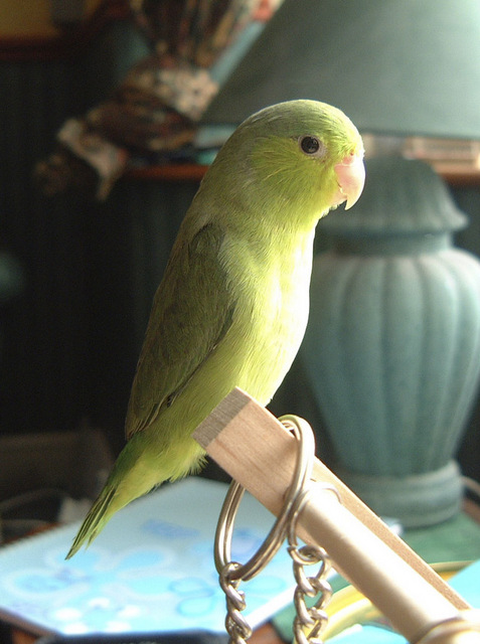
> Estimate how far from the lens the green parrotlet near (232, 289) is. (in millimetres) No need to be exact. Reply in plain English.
Judging by eye, the green parrotlet near (232, 289) is 273 mm from the camera.
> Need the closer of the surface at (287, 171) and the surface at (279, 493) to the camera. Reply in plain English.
In the comparison between the surface at (287, 171) and the surface at (279, 493), the closer to the camera is the surface at (279, 493).
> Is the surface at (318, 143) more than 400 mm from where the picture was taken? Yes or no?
No.
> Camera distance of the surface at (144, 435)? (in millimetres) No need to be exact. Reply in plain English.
The surface at (144, 435) lies at roughly 289 mm from the camera.
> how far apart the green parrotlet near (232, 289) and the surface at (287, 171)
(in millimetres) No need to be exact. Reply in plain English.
The distance of the green parrotlet near (232, 289) from the surface at (287, 171) is about 35 mm.
